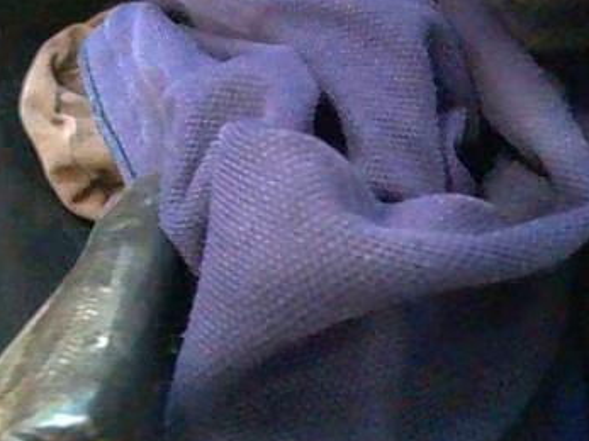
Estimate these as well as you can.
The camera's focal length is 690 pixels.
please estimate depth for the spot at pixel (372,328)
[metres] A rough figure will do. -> 0.07 metres
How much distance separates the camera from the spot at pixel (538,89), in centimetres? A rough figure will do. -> 8 centimetres
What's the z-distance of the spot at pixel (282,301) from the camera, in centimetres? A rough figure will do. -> 6 centimetres
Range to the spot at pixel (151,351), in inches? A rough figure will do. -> 3 inches
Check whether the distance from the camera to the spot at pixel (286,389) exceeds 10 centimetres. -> no
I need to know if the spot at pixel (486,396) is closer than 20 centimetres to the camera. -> yes
